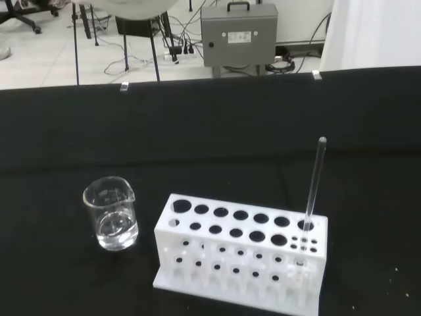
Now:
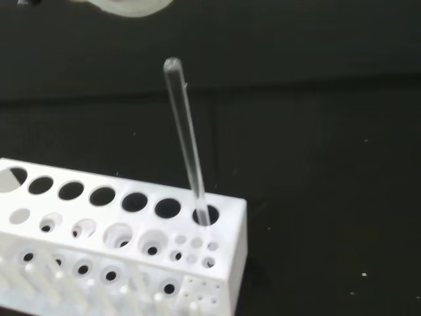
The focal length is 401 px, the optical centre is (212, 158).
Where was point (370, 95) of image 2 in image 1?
[386, 158]
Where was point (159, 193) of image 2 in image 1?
[275, 214]
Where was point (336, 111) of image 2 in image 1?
[365, 169]
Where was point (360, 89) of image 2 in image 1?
[379, 154]
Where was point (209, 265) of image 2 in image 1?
[314, 251]
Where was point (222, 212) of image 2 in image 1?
[315, 224]
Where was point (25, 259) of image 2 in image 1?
[177, 261]
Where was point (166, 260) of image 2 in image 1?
[289, 248]
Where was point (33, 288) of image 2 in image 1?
[192, 275]
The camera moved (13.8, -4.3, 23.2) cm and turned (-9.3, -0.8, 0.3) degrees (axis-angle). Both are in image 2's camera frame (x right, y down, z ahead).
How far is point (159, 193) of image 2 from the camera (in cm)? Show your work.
In image 1: (275, 214)
Lens distortion: small
Without the rotation = (275, 214) rotated by (9.3, 0.8, -0.3) degrees = (280, 148)
Shift in x = 280 − 159 = 121 px
Pixels from centre = 280 − 212 = 68 px
Depth = (focal length × move right − pixels from centre × move ahead) ÷ shift = (401 × 13.8 − 68 × 23.2) ÷ 121 = (5533.8 − 1577.6) ÷ 121 = 3956.2 ÷ 121 = 32.7 cm
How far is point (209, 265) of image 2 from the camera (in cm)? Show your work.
In image 1: (314, 251)
Lens distortion: small
Without the rotation = (314, 251) rotated by (9.3, 0.8, -0.3) degrees = (318, 184)
Shift in x = 318 − 209 = 109 px
Pixels from centre = 318 − 212 = 106 px
Depth = (focal length × move right − pixels from centre × move ahead) ÷ shift = (401 × 13.8 − 106 × 23.2) ÷ 109 = (5533.8 − 2459.2) ÷ 109 = 3074.6 ÷ 109 = 28.2 cm
